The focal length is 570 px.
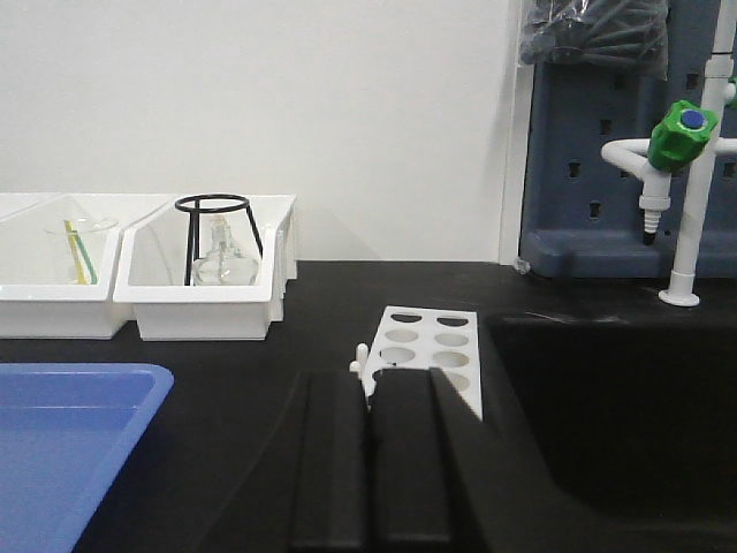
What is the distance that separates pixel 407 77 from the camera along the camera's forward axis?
0.77 m

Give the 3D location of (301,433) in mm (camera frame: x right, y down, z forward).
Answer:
(-11, 28, 92)

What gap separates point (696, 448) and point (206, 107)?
0.75 metres

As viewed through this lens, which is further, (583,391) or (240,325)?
(583,391)

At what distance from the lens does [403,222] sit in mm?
827

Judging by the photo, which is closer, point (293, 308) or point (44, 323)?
point (44, 323)

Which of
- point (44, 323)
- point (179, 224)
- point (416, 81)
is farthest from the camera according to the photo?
point (416, 81)

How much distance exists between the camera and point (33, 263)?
0.66 meters

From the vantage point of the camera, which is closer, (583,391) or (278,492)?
(278,492)

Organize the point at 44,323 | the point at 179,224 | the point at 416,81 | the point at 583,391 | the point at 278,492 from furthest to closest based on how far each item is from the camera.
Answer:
the point at 416,81, the point at 179,224, the point at 583,391, the point at 44,323, the point at 278,492

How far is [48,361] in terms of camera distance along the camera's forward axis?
55.3 centimetres

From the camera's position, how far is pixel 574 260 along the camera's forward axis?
0.72 meters

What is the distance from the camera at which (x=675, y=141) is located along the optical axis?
44.6cm

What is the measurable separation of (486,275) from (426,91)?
26.3cm

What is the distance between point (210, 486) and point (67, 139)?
610 mm

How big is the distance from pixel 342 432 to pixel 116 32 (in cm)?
80.8

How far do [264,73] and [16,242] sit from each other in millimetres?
364

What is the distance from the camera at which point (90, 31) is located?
29.71 inches

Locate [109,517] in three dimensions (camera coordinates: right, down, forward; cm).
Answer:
(-16.0, 16.0, 35.7)

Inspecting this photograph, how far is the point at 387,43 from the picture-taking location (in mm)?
751

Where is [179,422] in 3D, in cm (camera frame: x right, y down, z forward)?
(-14.9, 12.8, 45.4)

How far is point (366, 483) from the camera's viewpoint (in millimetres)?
80

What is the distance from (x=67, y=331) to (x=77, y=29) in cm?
41.6
